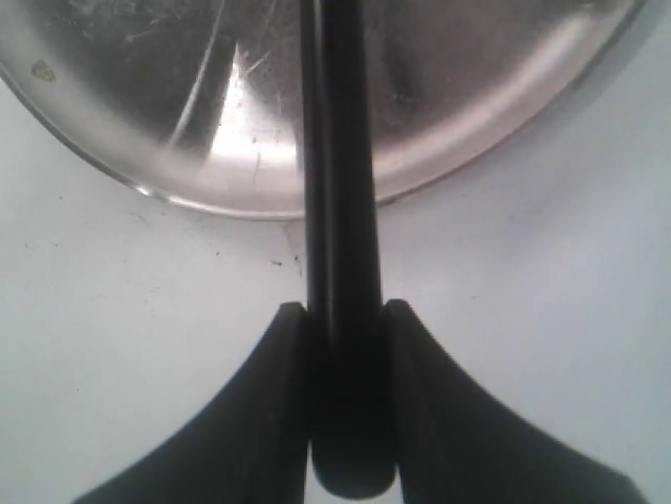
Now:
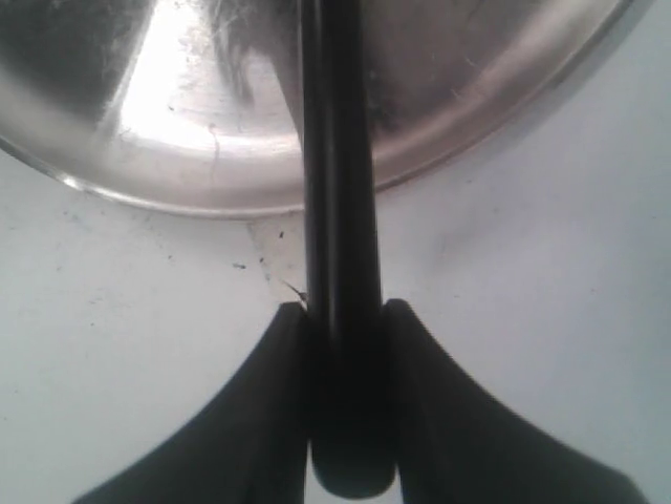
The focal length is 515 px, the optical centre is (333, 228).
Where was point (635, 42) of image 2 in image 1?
[646, 60]
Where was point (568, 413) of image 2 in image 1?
[581, 412]
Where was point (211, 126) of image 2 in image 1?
[253, 141]
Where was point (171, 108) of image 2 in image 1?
[221, 126]
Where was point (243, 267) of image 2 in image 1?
[280, 264]
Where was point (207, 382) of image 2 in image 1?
hidden
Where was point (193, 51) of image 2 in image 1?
[240, 77]
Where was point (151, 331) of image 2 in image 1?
[200, 319]
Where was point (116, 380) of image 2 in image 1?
[169, 361]
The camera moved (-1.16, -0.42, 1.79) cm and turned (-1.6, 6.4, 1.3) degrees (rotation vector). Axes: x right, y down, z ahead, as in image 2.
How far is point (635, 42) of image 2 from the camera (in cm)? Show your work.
Same point in image 1: (646, 60)
Lens distortion: small
Without the rotation = (646, 60) rotated by (1.6, -6.4, -1.3) degrees = (571, 48)
Disparity in x = 571 - 635 = -64 px
Pixels from centre = 571 - 333 = 238 px
Depth = (focal length * move right - pixels from centre * move ahead) / disparity = (515 * (-1.16) - 238 * 1.79) / (-64) = (-597.4 - 426.02) / (-64) = -1023.42 / (-64) = 16.0 cm
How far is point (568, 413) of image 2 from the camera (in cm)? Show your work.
Same point in image 1: (581, 412)
Lens distortion: small
Without the rotation = (581, 412) rotated by (1.6, -6.4, -1.3) degrees = (515, 383)
Disparity in x = 515 - 568 = -53 px
Pixels from centre = 515 - 333 = 182 px
Depth = (focal length * move right - pixels from centre * move ahead) / disparity = (515 * (-1.16) - 182 * 1.79) / (-53) = (-597.4 - 325.78) / (-53) = -923.18 / (-53) = 17.4 cm
